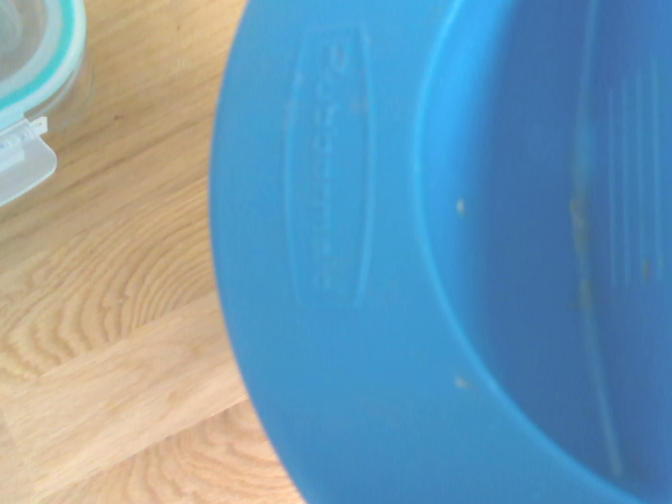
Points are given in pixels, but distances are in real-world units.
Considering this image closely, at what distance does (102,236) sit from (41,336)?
53 millimetres

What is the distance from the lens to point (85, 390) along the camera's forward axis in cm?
31.8

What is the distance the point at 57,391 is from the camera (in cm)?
31.8

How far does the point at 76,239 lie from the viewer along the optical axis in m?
0.33

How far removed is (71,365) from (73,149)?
3.93 inches

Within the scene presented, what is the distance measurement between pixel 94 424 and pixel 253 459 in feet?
0.24

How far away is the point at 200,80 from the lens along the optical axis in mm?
332

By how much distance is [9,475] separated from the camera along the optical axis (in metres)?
0.32

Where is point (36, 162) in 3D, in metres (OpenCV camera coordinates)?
(-0.116, -0.035, 0.274)

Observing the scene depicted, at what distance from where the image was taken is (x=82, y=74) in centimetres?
33.1

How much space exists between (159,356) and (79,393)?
39 millimetres

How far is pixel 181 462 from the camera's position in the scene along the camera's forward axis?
1.034 ft

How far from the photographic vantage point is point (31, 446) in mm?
316

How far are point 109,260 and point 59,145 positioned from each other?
6.0cm

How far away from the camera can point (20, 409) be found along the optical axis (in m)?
0.32

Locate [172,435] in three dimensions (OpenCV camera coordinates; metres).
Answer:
(-0.073, 0.082, 0.316)

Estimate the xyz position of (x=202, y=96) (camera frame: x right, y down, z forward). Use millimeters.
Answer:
(-63, -74, 331)

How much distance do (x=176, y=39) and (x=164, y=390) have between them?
164mm
